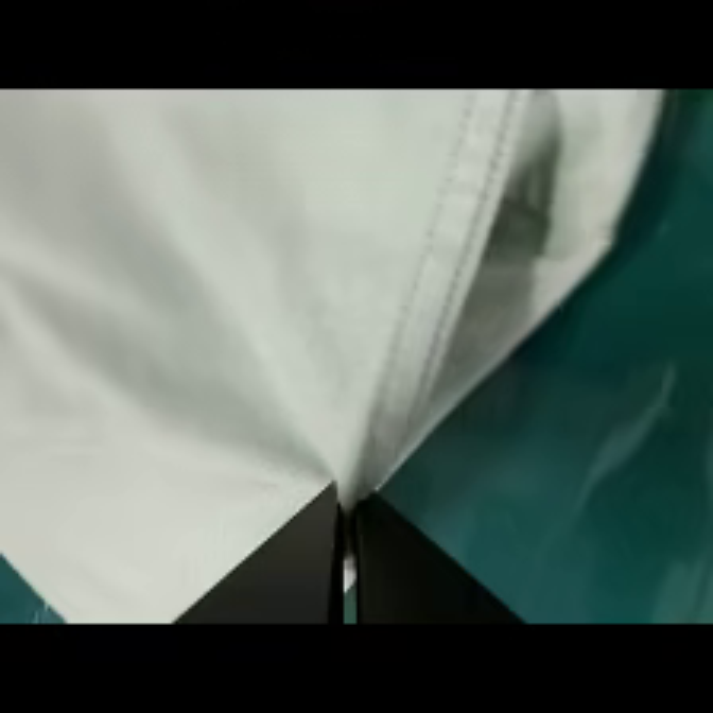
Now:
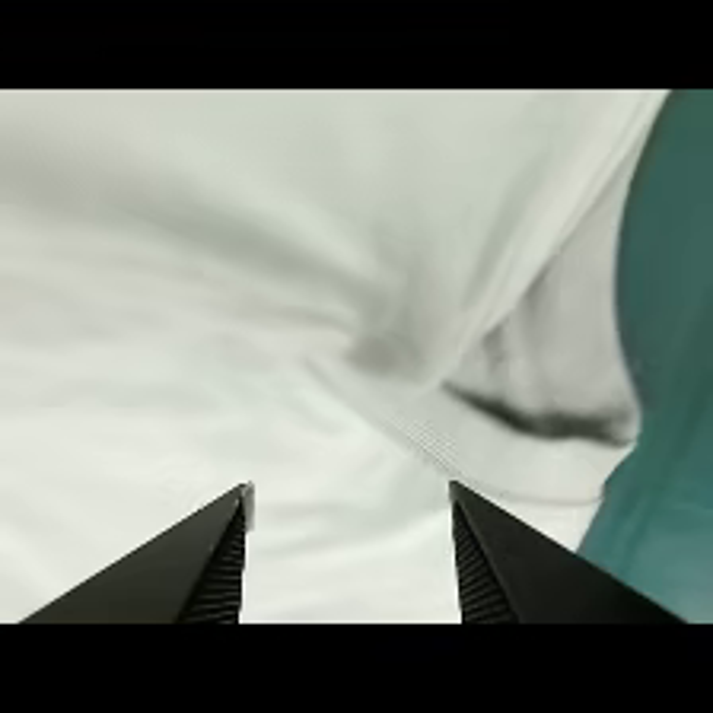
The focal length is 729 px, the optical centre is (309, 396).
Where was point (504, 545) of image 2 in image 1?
on the gripper
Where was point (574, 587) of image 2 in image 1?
on the gripper
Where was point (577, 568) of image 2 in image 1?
on the gripper
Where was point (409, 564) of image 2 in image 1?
out of view
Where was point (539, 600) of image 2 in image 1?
on the gripper
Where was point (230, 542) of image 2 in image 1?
on the gripper
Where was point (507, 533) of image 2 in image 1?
on the gripper
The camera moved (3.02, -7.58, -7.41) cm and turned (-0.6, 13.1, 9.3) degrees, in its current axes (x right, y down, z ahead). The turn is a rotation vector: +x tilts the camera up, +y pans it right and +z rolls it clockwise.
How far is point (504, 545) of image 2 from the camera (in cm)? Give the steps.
Same point in image 1: it moves with the camera, so can't triangulate
Depth by eye ≈ 14.2 cm
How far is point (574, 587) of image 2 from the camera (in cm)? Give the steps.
Same point in image 1: it moves with the camera, so can't triangulate
Depth by eye ≈ 11.8 cm
